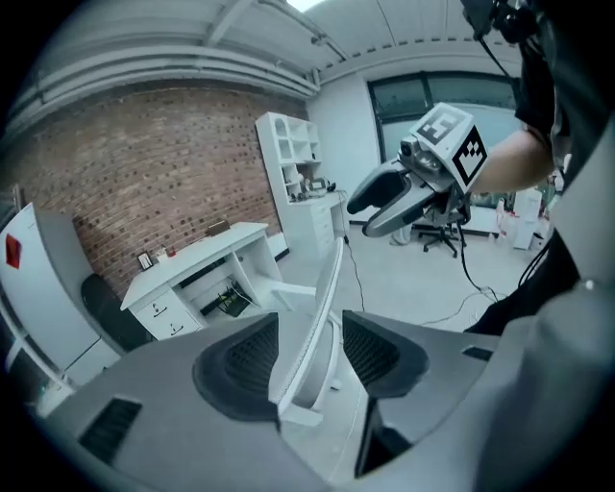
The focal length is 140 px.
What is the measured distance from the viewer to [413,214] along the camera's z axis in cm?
15.2

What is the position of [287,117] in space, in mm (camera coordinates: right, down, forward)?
(-279, -1591, 1485)

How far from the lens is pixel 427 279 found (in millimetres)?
1128

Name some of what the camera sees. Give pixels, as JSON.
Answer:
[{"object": "rail", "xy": [322, 299]}]

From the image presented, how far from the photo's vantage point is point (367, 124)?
175.2 cm

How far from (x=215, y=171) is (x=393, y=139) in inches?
103.84

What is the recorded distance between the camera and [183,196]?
3.473ft

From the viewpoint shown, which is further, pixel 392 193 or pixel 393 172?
pixel 392 193

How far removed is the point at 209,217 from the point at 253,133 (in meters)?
1.177

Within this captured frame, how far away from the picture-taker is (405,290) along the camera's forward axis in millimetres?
1097

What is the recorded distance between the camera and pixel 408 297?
1029 mm

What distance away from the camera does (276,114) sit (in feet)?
4.411

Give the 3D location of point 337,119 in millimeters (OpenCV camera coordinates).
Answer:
(458, -2032, 1932)

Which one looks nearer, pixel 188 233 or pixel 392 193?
pixel 392 193

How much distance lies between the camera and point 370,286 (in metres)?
1.248

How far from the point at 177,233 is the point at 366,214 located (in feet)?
8.698

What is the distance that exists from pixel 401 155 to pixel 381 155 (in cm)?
258.5

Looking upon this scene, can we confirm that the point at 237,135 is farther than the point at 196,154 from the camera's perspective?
Yes
